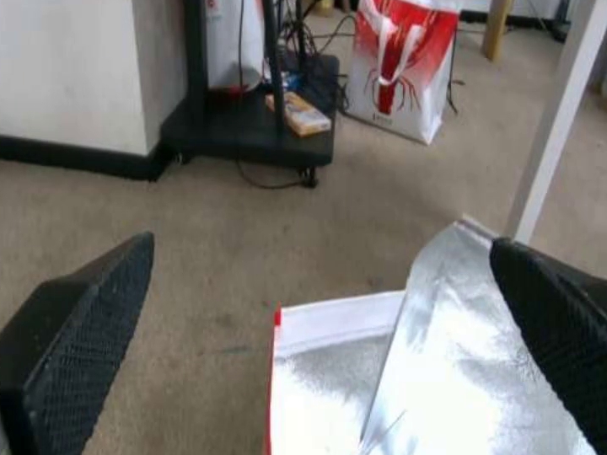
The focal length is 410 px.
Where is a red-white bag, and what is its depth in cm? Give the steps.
Position in the image: (406, 27)
Endpoints: (353, 52), (449, 66)
Apparent size = √((449 − 353)² + (66 − 52)²) = 97 px
True size ≈ 27.8 cm
Depth = focal length × true size / apparent size = 410 × 27.8 / 97 = 117.5 cm
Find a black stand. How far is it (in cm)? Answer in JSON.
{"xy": [217, 126], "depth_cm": 100.9}
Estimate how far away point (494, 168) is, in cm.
115.2
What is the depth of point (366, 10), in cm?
119.7
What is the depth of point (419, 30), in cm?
111.7
